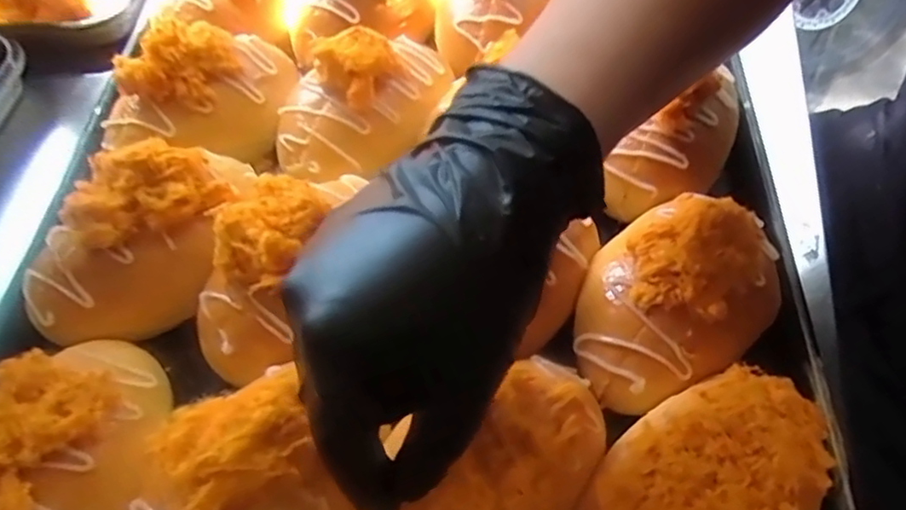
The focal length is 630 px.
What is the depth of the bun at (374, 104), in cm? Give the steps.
Edge pixels: (282, 106), (439, 106)
Actual size ~ 9.2 cm
Apparent size = 439 - 282 = 157 px
Depth = focal length * actual size / apparent size = 630 * 9.2 / 157 = 36.9 cm
